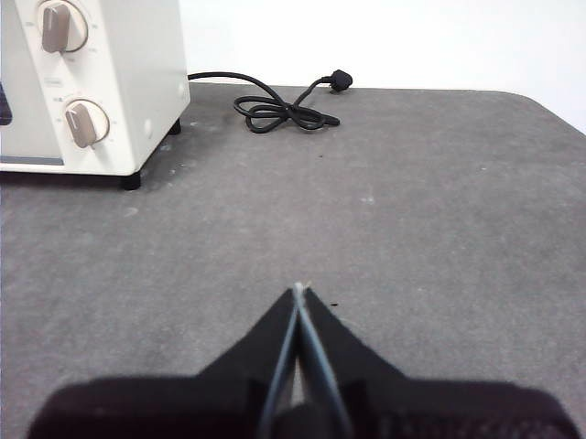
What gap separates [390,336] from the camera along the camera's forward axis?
0.27m

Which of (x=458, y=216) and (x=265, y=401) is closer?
(x=265, y=401)

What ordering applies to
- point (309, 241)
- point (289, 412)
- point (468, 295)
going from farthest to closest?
point (309, 241) > point (468, 295) > point (289, 412)

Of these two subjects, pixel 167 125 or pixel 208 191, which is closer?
pixel 208 191

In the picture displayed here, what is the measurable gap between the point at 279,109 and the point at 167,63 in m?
0.16

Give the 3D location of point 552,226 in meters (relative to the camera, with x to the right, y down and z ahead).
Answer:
(0.232, 0.008, 0.382)

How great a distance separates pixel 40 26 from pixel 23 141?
10.9 centimetres

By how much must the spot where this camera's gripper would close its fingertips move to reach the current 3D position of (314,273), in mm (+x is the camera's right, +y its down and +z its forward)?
(11, 17, 182)

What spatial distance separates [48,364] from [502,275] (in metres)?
0.32

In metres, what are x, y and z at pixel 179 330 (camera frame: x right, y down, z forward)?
(-0.078, 0.072, 0.266)

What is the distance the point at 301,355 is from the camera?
0.368ft

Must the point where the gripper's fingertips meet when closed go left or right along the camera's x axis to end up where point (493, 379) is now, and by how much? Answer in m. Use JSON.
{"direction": "right", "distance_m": 0.114}

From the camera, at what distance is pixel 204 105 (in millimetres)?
622

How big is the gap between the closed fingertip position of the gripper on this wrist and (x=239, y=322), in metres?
0.15

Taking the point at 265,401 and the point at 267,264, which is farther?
the point at 267,264

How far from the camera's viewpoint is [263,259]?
1.077ft

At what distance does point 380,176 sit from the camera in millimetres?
454

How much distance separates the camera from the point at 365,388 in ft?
0.19

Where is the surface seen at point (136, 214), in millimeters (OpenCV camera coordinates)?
(-148, -3, 374)

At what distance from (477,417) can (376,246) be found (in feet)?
0.98

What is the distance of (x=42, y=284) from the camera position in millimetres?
295

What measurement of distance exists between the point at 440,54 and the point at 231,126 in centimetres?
38.4

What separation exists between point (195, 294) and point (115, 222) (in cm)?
12.2

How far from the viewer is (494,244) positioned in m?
0.35

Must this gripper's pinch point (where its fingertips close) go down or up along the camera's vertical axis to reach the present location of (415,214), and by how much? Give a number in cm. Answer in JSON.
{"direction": "up", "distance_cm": 2.9}

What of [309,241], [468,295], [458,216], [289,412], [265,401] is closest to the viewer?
[265,401]

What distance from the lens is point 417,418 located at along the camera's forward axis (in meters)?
0.05
